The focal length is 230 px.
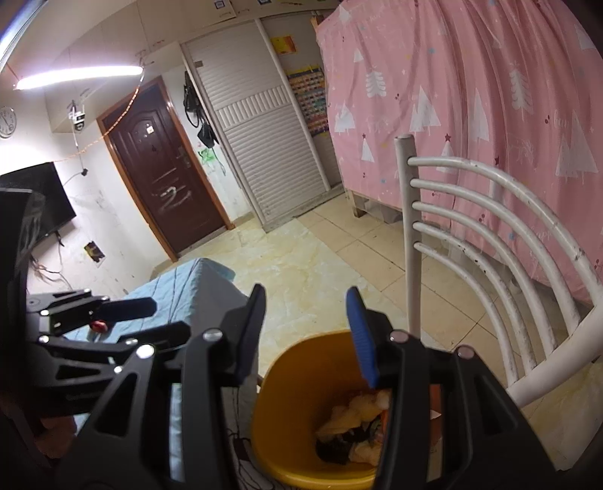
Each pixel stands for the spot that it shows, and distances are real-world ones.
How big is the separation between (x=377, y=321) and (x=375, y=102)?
1.317 metres

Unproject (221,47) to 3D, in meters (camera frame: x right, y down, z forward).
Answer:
(-0.733, -1.664, 1.423)

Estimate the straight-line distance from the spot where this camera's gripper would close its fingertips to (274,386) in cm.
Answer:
24.9

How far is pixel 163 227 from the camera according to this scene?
7.844ft

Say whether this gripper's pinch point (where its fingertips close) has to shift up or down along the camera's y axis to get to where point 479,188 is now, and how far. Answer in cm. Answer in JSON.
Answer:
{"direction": "up", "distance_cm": 23.4}

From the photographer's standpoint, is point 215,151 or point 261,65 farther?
point 215,151

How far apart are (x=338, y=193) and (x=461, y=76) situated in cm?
177.4

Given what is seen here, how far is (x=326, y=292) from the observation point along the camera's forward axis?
1.295m

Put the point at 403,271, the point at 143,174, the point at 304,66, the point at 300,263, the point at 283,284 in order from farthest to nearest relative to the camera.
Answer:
the point at 143,174
the point at 304,66
the point at 300,263
the point at 283,284
the point at 403,271

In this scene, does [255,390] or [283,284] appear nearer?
[255,390]

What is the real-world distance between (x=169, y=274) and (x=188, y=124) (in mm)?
2324

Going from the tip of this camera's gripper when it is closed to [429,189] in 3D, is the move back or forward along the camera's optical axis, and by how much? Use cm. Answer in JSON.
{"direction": "forward", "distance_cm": 15.0}

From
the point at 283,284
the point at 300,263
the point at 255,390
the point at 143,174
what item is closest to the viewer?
the point at 255,390

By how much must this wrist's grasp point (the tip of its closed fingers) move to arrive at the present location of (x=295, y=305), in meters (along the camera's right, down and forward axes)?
(-0.057, 0.353, 1.160)

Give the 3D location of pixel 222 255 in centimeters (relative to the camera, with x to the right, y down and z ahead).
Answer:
(-80.5, 17.6, 216.6)

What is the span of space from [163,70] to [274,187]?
6.179ft

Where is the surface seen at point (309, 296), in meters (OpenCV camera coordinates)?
(0.022, 0.341, 1.320)

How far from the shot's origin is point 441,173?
34.76 inches

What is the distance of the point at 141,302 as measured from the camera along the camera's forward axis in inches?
6.05

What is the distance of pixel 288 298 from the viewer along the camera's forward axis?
1360mm

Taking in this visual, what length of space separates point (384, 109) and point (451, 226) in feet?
2.294

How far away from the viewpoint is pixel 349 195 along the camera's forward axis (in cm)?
176.9

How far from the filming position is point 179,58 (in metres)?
1.558

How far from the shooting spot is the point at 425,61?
69.8cm

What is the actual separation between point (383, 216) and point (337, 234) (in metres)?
0.373

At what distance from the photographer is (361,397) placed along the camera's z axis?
0.345 meters
